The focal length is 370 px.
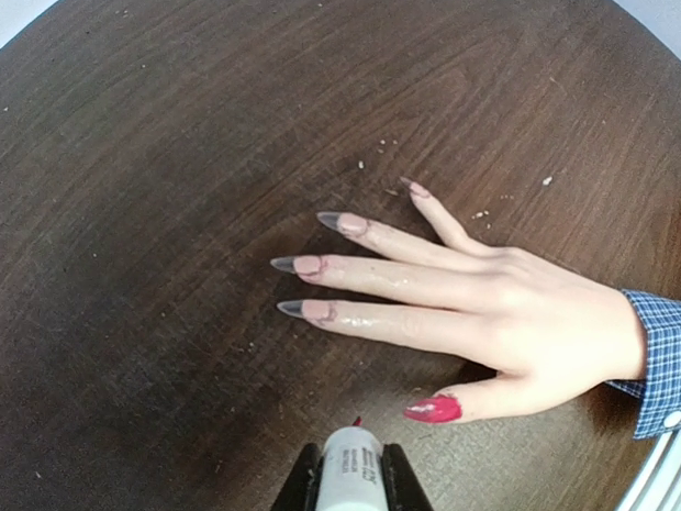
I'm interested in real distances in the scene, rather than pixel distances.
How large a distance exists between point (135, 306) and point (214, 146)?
0.348 ft

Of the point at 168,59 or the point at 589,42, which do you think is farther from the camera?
the point at 589,42

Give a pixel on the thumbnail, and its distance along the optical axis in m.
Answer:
[432, 410], 0.129 m

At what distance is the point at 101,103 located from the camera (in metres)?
0.225

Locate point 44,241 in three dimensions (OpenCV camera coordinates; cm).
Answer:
(-19.7, -1.1, 19.3)

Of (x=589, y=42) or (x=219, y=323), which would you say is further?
(x=589, y=42)

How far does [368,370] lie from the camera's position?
18.0 centimetres

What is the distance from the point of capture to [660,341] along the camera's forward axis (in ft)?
0.454

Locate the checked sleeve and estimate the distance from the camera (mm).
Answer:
[662,363], 136 mm

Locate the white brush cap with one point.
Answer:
(349,462)

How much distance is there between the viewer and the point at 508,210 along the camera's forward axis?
20.9 centimetres

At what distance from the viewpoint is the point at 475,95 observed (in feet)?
0.769

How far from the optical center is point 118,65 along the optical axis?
23.7 centimetres

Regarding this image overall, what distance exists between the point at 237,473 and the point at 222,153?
0.181 m

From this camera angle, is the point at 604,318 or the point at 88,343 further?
the point at 88,343

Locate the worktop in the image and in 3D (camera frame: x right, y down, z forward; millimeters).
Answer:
(153, 214), at (-111, -25, 200)

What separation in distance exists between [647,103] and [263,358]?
0.399 meters

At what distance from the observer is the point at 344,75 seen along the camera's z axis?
0.234m

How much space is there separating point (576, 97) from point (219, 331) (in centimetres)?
31.3

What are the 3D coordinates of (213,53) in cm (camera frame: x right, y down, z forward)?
(-9.5, -15.1, 23.9)

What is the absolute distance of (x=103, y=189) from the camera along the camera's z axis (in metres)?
0.204
